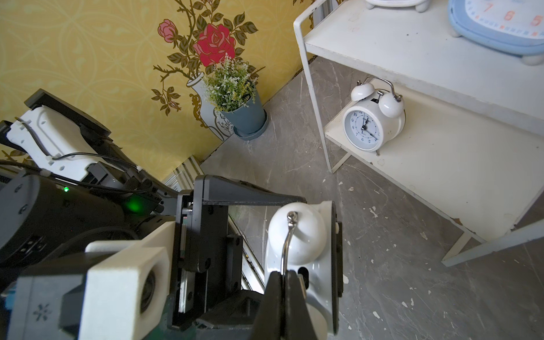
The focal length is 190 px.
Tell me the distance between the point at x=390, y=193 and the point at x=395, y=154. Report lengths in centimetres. About 16.2 centimetres.
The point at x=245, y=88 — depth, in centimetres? Somewhere near 58.2 centimetres.
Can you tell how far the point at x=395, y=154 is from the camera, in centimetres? It's 31.9 centimetres away.
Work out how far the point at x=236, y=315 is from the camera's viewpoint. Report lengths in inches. Estimated at 5.6 inches.
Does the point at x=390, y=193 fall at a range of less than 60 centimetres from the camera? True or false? true
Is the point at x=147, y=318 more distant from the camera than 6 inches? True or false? false
